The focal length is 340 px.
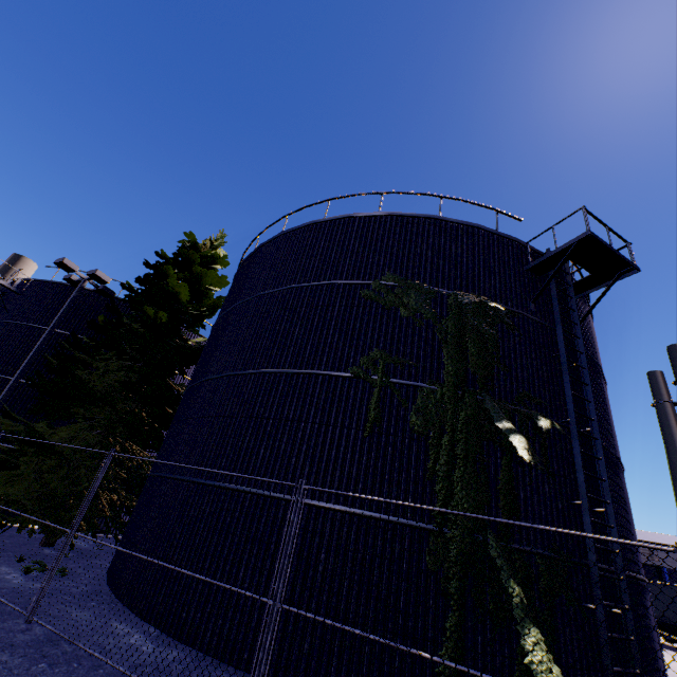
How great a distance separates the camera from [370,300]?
9.92 metres

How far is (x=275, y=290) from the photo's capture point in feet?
37.9

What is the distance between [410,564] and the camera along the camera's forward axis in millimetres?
6695

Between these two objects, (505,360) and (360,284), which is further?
(360,284)

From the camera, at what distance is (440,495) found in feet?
23.9

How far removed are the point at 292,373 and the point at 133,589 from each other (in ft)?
21.1

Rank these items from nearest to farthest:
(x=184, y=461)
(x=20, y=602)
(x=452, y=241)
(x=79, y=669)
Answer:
1. (x=79, y=669)
2. (x=20, y=602)
3. (x=184, y=461)
4. (x=452, y=241)

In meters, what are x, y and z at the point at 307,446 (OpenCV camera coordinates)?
(-0.75, 2.60, 8.10)

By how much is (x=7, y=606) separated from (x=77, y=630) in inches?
68.3

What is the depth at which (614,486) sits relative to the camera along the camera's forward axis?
9.41m

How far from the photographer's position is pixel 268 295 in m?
11.7

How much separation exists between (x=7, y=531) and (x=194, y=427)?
10401mm

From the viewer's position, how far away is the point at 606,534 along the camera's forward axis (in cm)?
830

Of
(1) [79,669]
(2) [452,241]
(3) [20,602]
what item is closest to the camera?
(1) [79,669]

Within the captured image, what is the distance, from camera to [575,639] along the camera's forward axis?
6738 millimetres

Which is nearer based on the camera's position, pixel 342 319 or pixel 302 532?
pixel 302 532

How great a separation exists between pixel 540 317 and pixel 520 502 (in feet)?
18.4

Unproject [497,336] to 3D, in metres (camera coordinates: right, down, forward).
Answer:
(4.40, -0.04, 9.36)

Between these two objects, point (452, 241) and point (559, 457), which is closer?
point (559, 457)

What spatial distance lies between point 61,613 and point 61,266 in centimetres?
1277

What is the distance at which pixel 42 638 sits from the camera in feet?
19.1

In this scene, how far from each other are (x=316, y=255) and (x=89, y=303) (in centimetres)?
1669

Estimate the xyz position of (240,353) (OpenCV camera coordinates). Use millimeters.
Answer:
(-3112, 488, 10766)
